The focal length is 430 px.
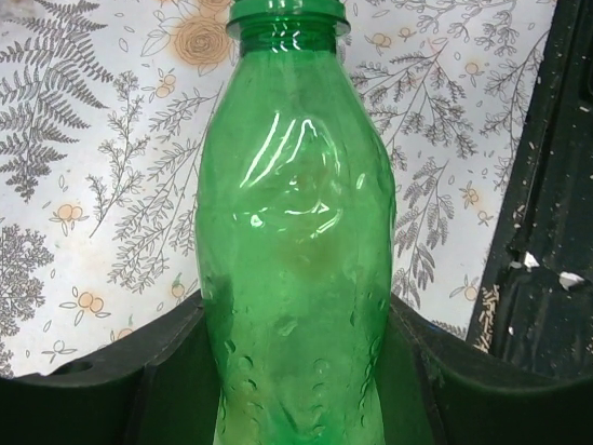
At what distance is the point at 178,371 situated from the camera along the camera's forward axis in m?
0.09

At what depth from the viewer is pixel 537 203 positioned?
0.28 metres

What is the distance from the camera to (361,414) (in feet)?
0.36

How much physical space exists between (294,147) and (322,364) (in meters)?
0.05

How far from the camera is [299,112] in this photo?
99mm

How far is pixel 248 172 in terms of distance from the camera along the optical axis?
97 mm

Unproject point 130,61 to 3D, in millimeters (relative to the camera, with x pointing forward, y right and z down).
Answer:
(310, -119, -116)

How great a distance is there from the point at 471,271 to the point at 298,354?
7.79 inches

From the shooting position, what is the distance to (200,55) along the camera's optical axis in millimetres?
309

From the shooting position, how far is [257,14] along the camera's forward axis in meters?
0.10

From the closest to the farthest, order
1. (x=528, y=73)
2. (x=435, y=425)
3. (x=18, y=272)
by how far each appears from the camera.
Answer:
1. (x=435, y=425)
2. (x=18, y=272)
3. (x=528, y=73)

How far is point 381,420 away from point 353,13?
0.947ft

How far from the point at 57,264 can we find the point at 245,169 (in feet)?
0.75

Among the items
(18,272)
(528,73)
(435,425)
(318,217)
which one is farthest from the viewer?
(528,73)

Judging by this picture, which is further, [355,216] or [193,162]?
[193,162]

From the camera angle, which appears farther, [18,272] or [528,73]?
[528,73]

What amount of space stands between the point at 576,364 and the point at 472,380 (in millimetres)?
246

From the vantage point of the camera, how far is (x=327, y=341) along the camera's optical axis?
4.01 inches

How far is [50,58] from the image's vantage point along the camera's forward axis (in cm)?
31.2

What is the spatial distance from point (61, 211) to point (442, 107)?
26.7cm

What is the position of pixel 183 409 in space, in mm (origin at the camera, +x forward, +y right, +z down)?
(92, -25, 41)

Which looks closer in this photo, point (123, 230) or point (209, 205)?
point (209, 205)

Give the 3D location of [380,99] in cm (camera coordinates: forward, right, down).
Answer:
(29.7, 5.9, -8.5)
